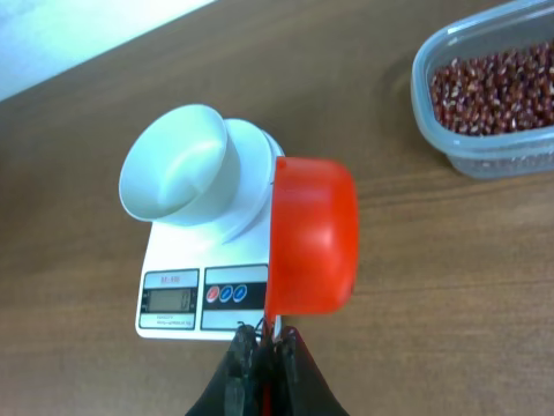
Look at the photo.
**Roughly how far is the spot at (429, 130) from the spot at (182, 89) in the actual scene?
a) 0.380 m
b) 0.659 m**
a

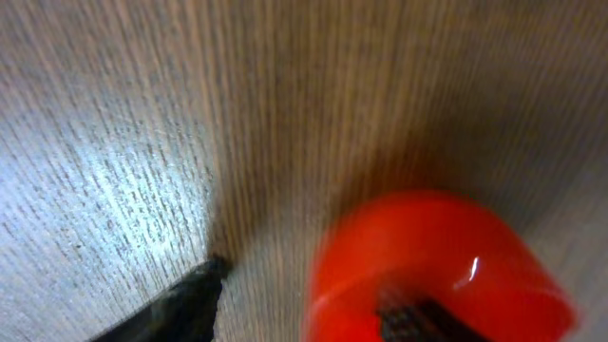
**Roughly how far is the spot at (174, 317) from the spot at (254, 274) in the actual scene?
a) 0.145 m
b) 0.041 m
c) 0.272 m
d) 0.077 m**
b

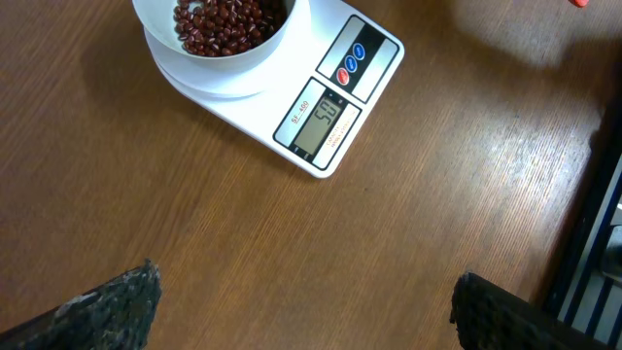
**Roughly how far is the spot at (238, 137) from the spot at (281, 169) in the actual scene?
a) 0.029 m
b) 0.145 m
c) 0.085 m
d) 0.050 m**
d

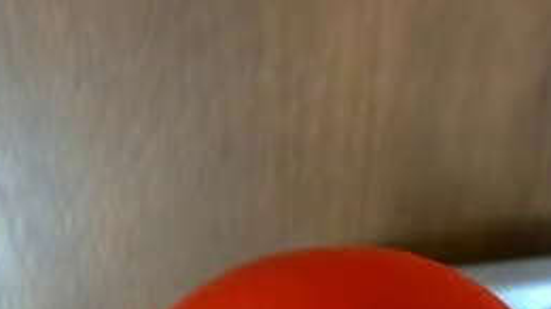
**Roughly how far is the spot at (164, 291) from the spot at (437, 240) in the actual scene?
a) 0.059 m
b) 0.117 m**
b

